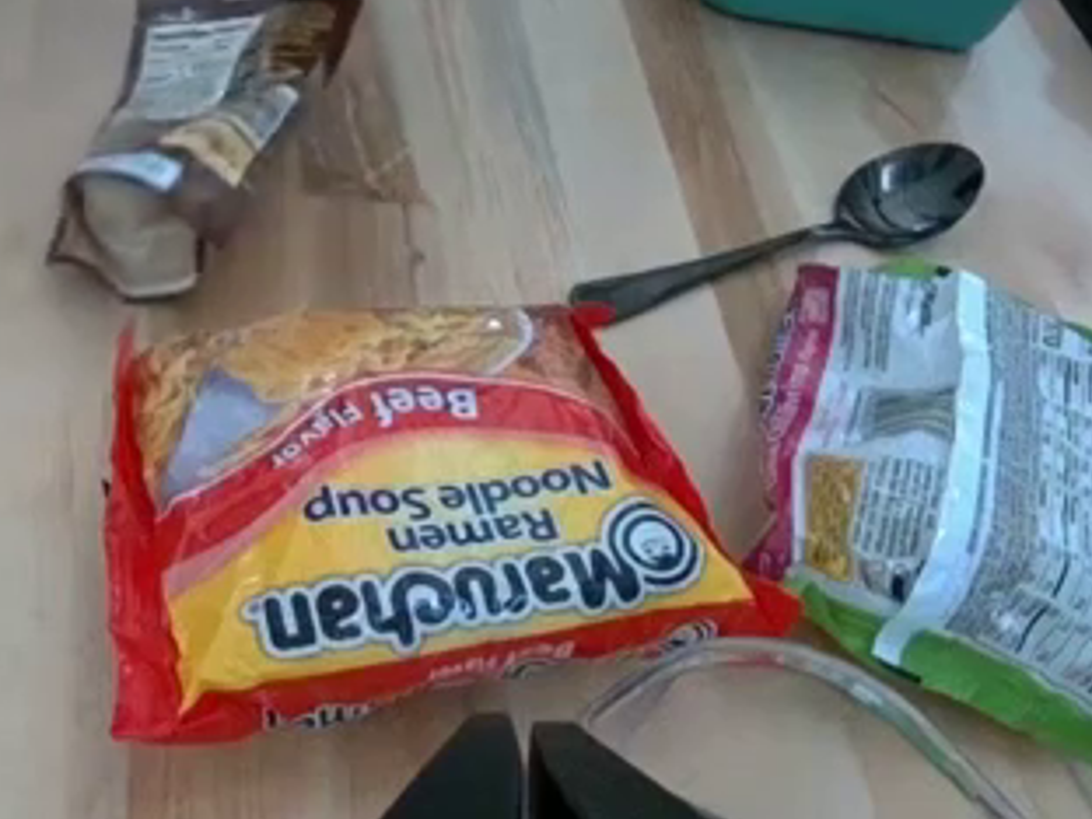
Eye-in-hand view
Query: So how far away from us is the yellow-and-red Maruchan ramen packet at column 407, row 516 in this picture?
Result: ~0.24 metres
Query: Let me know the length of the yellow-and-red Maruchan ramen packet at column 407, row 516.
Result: ~0.14 metres
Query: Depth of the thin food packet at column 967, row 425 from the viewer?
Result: ~0.28 metres
